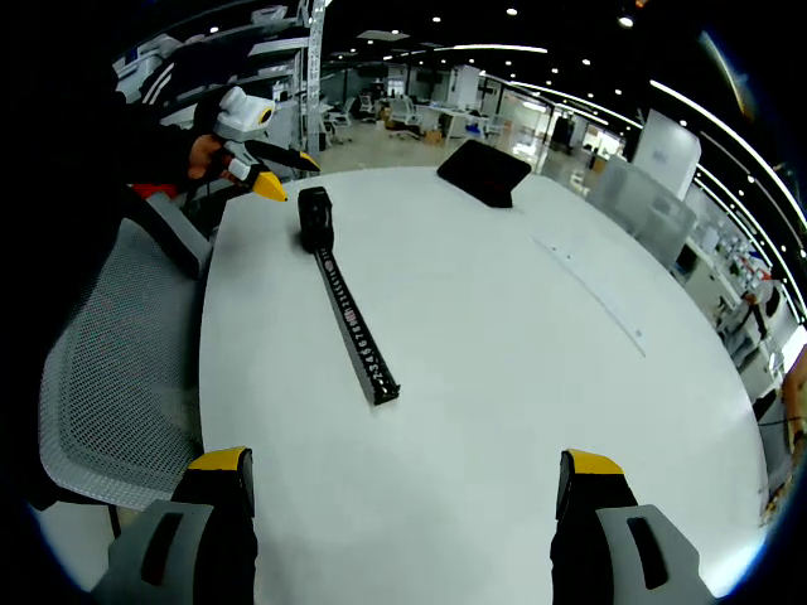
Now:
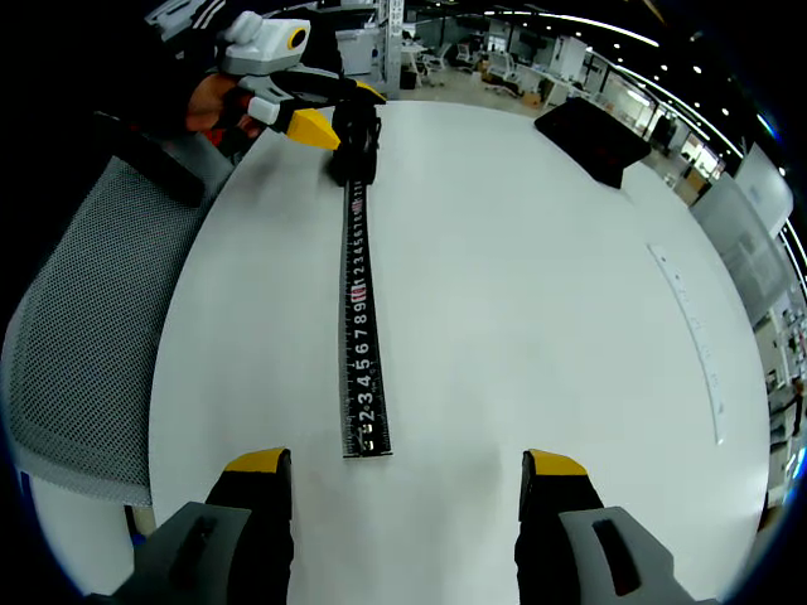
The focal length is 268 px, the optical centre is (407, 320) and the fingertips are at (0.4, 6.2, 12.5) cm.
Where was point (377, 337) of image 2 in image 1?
[377, 348]
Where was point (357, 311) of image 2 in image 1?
[355, 332]
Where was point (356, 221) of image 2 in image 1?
[331, 275]
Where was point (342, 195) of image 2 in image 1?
[314, 260]
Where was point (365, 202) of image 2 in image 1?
[334, 262]
